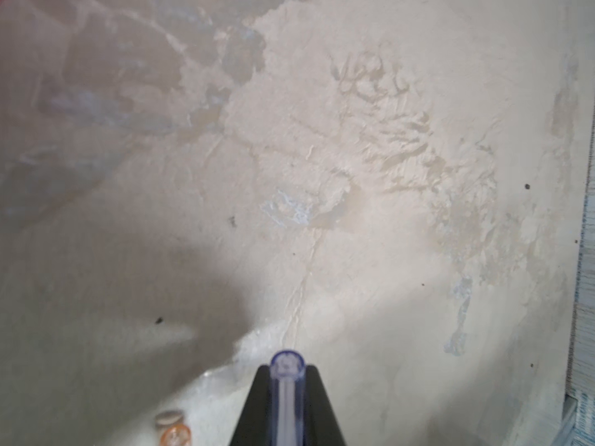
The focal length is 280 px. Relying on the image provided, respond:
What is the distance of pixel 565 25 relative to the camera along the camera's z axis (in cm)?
27.8

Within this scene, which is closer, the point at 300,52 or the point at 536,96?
the point at 300,52

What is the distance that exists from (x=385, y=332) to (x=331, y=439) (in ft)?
0.33

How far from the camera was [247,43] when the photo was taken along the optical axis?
0.10 meters

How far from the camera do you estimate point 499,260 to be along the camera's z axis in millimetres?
240

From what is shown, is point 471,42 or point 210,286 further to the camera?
point 471,42

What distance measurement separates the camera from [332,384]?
0.14m

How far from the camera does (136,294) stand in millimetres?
84

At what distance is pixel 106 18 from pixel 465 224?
0.720 feet

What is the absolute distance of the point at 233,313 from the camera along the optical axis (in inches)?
4.02

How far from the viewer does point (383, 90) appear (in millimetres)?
141

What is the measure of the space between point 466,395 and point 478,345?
38 millimetres

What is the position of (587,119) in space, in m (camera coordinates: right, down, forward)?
(0.350, -0.117, 0.345)

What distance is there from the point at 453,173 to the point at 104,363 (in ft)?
0.67

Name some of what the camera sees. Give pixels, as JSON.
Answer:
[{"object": "clear bluish cap", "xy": [286, 363]}]

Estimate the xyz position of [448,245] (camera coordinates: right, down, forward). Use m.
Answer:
(0.101, 0.014, 0.190)

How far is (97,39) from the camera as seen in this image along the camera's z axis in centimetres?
7.4

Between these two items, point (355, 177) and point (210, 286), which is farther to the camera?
point (355, 177)
